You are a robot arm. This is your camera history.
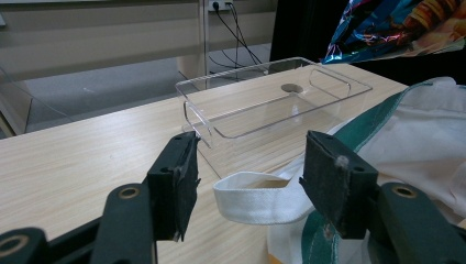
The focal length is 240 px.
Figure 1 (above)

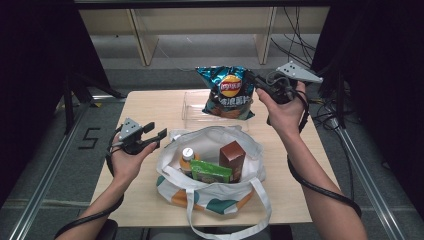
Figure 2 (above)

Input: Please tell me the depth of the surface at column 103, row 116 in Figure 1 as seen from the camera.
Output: 413 mm.
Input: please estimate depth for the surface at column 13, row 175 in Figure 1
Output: 296 mm.
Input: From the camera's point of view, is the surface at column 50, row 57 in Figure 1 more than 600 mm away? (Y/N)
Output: Y.
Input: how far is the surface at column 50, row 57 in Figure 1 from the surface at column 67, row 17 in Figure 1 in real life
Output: 220 mm.
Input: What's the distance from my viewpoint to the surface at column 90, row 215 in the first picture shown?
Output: 256 mm.
